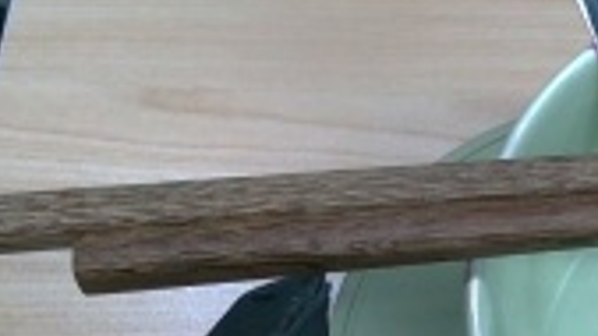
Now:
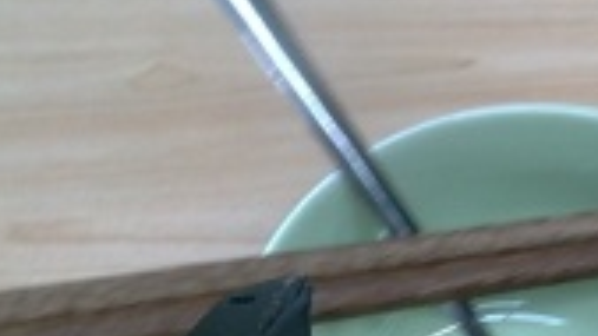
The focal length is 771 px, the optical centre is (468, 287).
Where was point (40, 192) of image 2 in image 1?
[176, 55]
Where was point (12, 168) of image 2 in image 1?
[145, 24]
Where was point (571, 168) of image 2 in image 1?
out of view
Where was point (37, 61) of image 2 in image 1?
out of view
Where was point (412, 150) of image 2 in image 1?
out of view
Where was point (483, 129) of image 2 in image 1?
out of view
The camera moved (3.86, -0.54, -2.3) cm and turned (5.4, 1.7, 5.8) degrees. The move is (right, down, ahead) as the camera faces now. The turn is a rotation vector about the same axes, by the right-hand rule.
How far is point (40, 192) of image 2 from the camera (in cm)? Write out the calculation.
Match in image 1: (176, 55)
Lens distortion: small
With the camera's turn undone = (176, 55) rotated by (-5.4, -1.7, -5.8) degrees = (138, 161)
Disparity in x = 138 - 40 = 98 px
Pixels from centre = 138 - 468 = -330 px
Depth = (focal length · move right - pixels from centre · move ahead) / disparity = (771 · 3.86 - (-330) · (-2.3)) / 98 = (2976.06 - 759) / 98 = 2217.06 / 98 = 22.6 cm
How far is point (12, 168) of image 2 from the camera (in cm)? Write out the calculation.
Match in image 1: (145, 24)
Lens distortion: small
With the camera's turn undone = (145, 24) rotated by (-5.4, -1.7, -5.8) degrees = (105, 134)
Disparity in x = 105 - 12 = 93 px
Pixels from centre = 105 - 468 = -363 px
Depth = (focal length · move right - pixels from centre · move ahead) / disparity = (771 · 3.86 - (-363) · (-2.3)) / 93 = (2976.06 - 834.9) / 93 = 2141.16 / 93 = 23.0 cm
